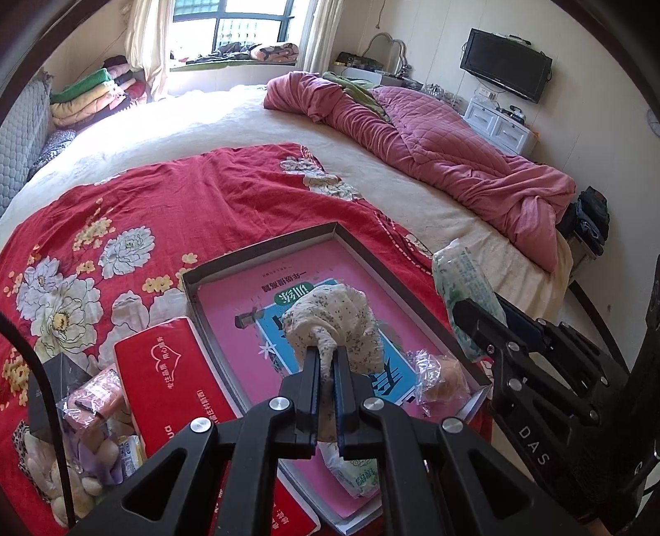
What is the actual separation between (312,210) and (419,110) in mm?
717

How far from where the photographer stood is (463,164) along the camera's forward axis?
0.609m

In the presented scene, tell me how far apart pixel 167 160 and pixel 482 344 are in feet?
2.290

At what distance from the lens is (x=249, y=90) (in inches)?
50.97

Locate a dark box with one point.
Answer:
[53, 383]

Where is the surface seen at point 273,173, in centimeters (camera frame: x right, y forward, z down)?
(-11.1, 47.5, -19.0)

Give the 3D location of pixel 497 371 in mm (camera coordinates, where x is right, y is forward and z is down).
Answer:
(82, 96, 48)

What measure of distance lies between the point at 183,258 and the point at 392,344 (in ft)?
0.955

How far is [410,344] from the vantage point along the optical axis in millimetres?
279

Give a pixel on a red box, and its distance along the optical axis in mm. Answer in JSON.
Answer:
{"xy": [173, 396], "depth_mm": 123}

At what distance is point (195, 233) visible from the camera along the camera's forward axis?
34.2 cm

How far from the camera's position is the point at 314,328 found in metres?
0.121

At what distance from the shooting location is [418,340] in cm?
28.5

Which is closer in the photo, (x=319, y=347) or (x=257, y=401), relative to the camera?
(x=319, y=347)

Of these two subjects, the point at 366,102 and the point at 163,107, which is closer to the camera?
the point at 366,102

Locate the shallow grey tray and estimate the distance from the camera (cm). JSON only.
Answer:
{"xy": [264, 251], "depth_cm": 31.3}

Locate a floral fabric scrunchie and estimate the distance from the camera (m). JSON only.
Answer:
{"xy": [330, 322], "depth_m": 0.129}

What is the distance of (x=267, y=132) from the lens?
0.703 m

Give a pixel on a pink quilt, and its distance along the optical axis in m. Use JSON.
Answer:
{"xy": [434, 139], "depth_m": 0.625}

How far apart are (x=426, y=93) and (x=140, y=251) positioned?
267.1 centimetres

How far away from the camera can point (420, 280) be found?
35.2cm

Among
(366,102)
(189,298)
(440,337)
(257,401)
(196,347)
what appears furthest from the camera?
(366,102)
